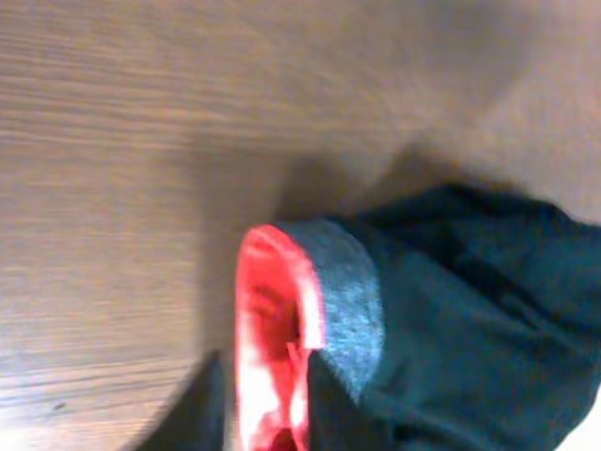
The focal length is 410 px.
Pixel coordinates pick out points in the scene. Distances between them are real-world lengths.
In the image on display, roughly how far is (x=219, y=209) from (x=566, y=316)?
21.7 cm

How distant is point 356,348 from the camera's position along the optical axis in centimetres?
20.6

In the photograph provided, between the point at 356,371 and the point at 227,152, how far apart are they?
0.148 meters

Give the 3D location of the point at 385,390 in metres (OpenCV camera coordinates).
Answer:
(0.049, 0.097, 0.244)

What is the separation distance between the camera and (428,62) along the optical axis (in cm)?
28.2

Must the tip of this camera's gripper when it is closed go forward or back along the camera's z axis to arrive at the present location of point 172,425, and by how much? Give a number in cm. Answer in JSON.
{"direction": "back", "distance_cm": 3.5}

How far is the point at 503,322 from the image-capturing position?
238mm

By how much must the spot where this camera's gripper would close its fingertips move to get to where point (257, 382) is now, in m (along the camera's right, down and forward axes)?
(-0.018, 0.061, 0.150)

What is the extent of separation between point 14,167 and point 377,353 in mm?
227

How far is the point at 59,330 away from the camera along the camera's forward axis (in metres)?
0.238

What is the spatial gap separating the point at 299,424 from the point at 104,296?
0.463 ft

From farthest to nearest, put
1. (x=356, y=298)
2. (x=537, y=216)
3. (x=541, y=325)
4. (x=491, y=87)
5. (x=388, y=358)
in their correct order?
(x=491, y=87) → (x=537, y=216) → (x=541, y=325) → (x=388, y=358) → (x=356, y=298)

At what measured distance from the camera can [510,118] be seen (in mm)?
305

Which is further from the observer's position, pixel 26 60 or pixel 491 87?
pixel 491 87

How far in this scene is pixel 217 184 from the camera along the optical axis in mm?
253

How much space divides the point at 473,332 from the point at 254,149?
0.170m

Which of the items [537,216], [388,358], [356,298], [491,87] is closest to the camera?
[356,298]

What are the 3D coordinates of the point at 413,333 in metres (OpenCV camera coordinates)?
(0.061, 0.059, 0.224)

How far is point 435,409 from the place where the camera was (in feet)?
0.825

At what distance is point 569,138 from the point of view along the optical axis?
0.321 m

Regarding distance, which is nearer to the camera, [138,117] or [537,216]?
[138,117]

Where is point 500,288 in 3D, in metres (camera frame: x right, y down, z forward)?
(0.115, 0.037, 0.245)

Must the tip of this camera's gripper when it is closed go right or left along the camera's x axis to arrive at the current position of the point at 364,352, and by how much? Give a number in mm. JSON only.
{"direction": "right", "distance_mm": 41}

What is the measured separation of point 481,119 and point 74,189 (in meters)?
0.276

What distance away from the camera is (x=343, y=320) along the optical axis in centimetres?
19.7

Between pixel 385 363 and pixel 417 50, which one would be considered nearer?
pixel 385 363

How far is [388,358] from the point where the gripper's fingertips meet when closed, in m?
0.143
